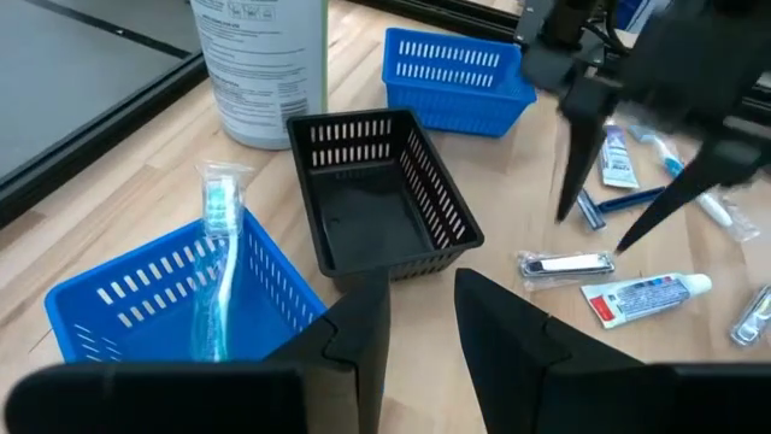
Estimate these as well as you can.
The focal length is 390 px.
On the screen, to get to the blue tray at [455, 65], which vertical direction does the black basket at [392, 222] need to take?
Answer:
Up.
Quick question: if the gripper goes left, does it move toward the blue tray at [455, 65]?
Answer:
No.
